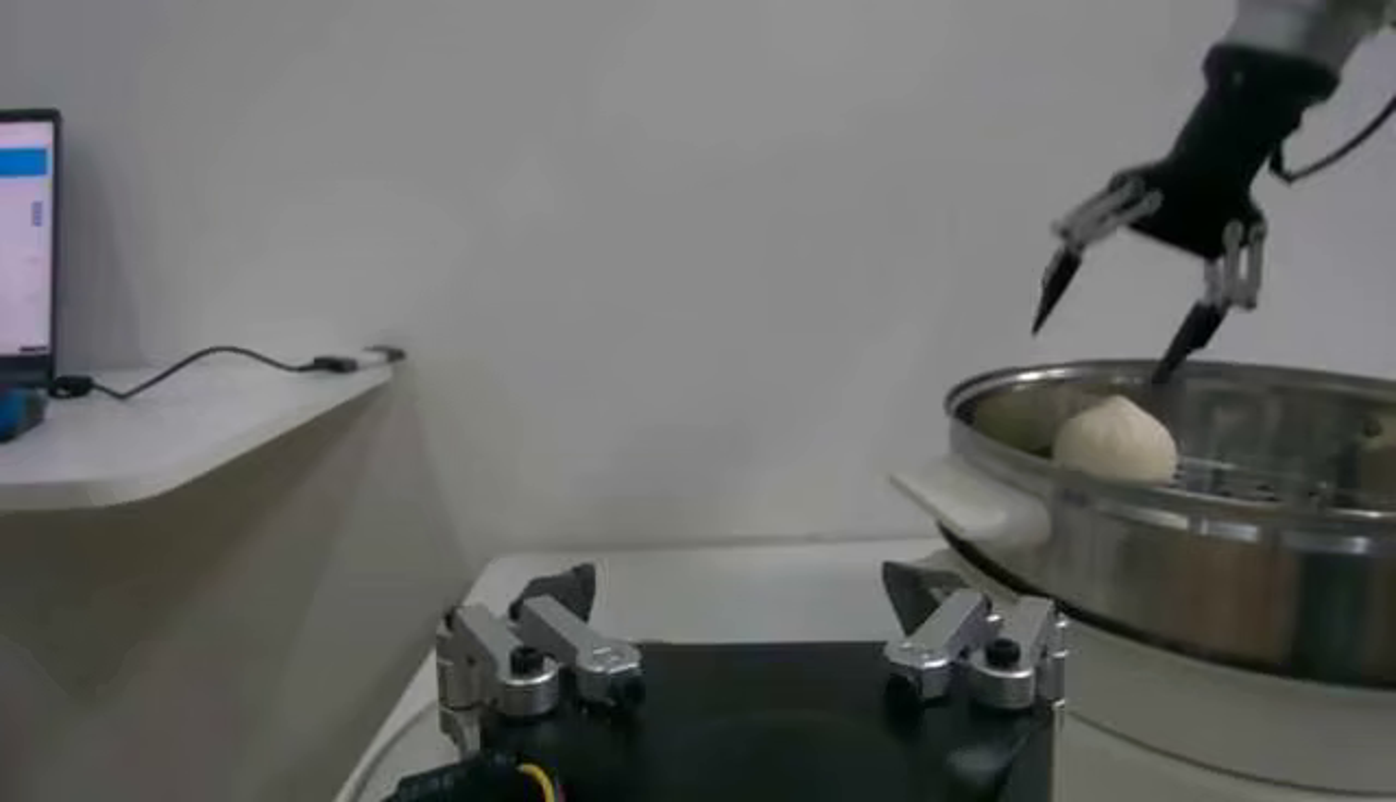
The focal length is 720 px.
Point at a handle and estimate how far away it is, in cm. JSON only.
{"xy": [987, 511], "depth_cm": 34.3}
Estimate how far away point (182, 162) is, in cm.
67.6
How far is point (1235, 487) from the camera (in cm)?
49.0
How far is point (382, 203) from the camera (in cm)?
68.1
